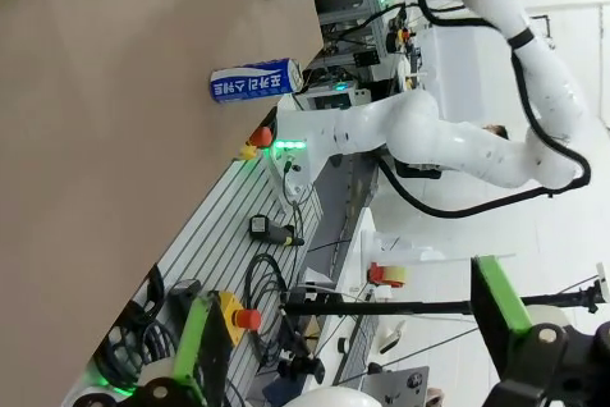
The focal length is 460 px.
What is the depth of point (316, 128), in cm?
127.0
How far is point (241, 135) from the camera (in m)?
0.853
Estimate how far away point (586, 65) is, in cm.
347.5
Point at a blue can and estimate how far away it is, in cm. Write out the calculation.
Position in the image: (269, 78)
Endpoints: (253, 64), (258, 97)
Span in the image = √((258 - 253)² + (97 - 64)²) = 33 px
Physical span ≈ 5.1 cm
Distance = focal length · physical span / span in the image = 460 · 5.1 / 33 = 71.1 cm
